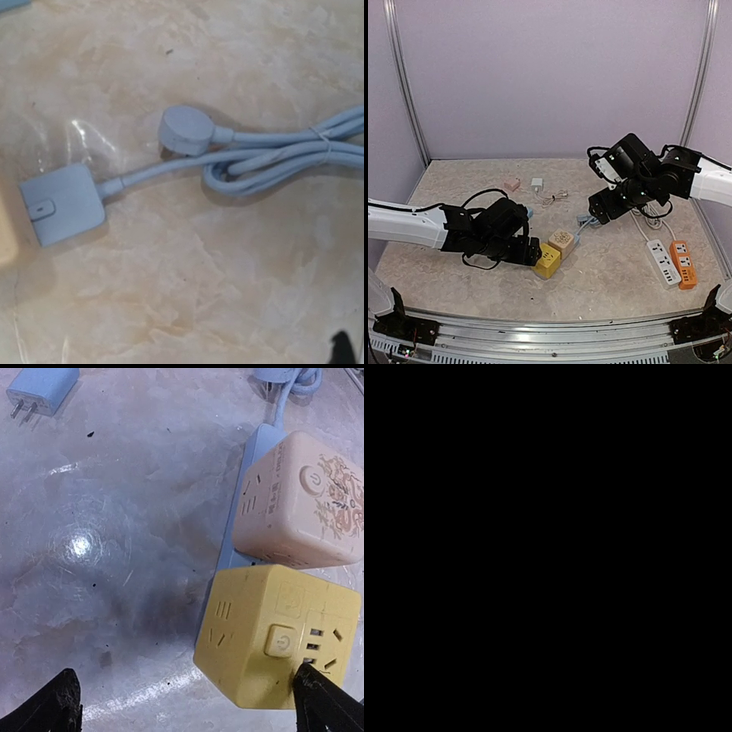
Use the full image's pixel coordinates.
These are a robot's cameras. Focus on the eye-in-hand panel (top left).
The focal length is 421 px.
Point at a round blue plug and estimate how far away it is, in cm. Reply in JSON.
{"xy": [188, 129], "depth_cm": 27.2}
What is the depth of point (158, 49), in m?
0.322
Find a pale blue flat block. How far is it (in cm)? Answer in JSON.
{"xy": [62, 204], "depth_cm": 26.3}
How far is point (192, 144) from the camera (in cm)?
27.0
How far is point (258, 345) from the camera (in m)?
0.279
